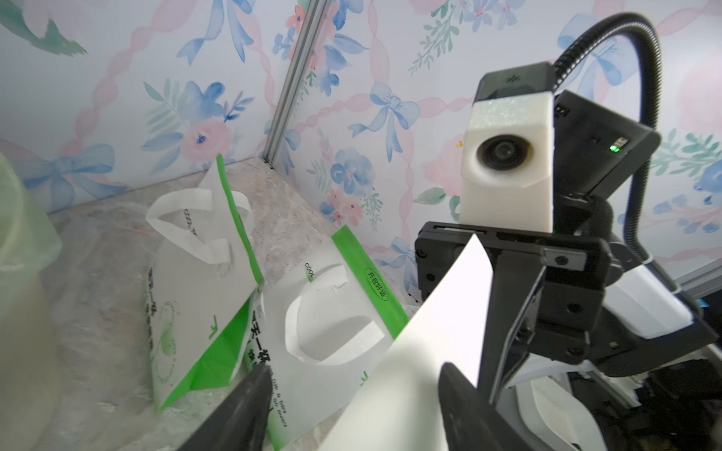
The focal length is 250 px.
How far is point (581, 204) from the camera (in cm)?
18.1
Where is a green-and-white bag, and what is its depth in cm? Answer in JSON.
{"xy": [204, 276], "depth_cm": 30.1}
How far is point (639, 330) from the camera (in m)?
0.30
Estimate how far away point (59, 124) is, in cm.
39.1
